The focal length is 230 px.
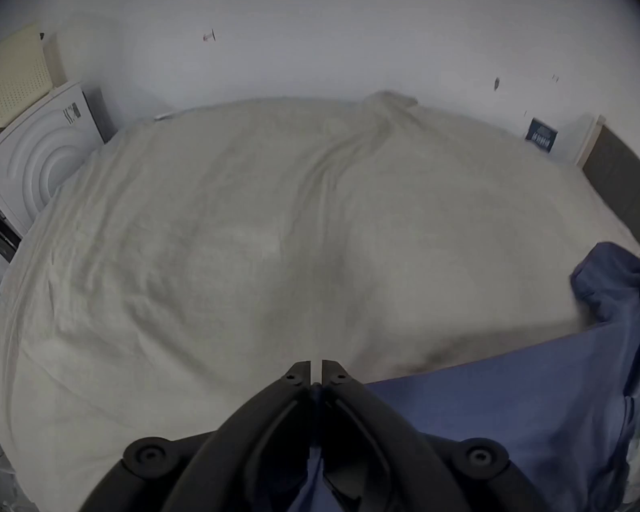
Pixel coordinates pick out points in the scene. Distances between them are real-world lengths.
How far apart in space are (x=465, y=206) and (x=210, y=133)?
1.727ft

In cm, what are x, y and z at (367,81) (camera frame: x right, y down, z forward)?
(15.7, -56.1, 59.0)

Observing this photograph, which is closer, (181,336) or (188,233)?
(181,336)

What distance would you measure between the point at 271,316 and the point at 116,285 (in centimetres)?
20.7

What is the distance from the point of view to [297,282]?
21.9cm

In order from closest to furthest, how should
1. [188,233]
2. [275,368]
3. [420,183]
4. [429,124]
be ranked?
[275,368], [188,233], [420,183], [429,124]

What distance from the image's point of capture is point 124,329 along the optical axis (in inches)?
6.88

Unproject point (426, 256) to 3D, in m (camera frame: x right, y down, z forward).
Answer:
(0.122, -0.001, 0.246)

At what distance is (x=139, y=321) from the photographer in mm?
182

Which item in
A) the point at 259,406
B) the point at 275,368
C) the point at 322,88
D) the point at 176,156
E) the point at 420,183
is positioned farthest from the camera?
the point at 322,88

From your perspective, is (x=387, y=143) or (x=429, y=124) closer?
(x=387, y=143)

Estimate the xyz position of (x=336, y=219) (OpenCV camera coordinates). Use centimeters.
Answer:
(2.0, -4.3, 26.8)

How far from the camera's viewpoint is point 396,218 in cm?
27.5

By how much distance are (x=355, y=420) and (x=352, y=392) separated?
0.014 meters

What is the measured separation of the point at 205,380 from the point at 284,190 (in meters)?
0.240

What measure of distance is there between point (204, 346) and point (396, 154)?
39.6 cm

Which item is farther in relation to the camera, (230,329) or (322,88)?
(322,88)

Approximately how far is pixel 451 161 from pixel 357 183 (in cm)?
22.6

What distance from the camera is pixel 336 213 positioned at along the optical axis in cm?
27.4

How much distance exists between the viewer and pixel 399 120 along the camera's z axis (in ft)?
1.501

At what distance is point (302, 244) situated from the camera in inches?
9.63

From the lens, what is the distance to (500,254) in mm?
252

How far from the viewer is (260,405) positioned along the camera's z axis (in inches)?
2.68
